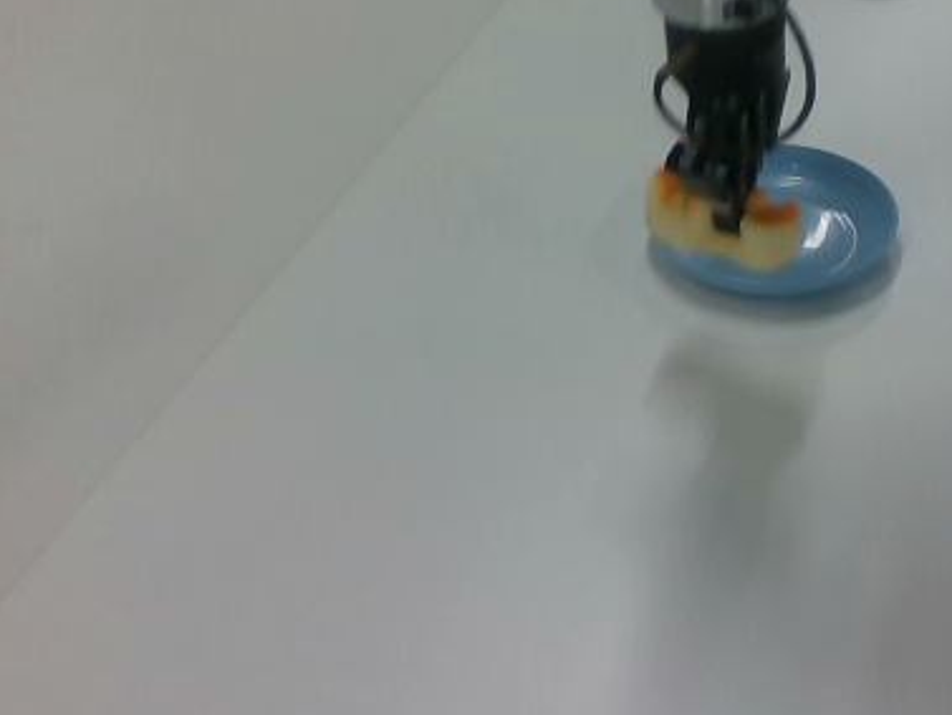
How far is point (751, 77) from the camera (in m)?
0.944
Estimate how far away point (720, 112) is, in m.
0.965
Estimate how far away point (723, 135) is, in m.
0.978
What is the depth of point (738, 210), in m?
1.032
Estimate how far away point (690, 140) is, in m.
0.967
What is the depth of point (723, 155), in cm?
100.5
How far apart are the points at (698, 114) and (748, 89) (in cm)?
3.8
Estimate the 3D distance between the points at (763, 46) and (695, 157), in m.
0.081
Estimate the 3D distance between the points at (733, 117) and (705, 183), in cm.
4.6
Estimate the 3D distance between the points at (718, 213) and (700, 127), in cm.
8.6
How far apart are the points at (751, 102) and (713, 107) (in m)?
0.048
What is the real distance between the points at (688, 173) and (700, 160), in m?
0.014
